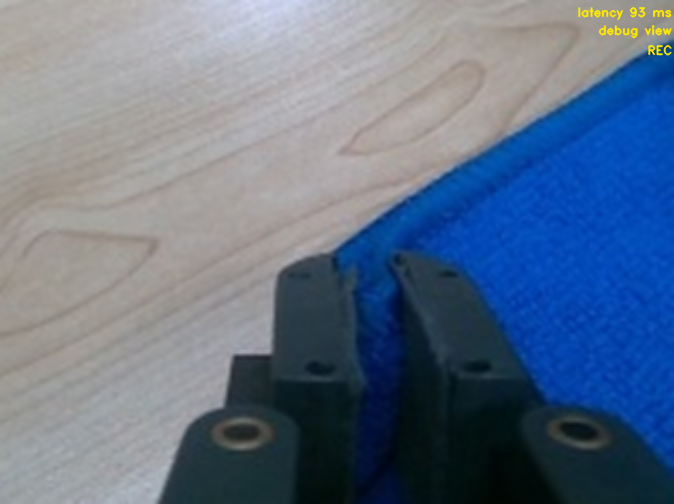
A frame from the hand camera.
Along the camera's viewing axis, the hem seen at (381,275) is 10.4cm out.
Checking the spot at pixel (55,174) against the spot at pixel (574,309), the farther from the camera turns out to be the spot at pixel (55,174).
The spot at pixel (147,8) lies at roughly 14.8cm from the camera.
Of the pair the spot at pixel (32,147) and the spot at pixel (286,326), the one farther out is the spot at pixel (32,147).
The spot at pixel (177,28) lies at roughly 14.6cm from the camera.
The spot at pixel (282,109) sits 13.8cm from the camera.
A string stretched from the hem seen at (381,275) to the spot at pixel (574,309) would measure 2.7cm.
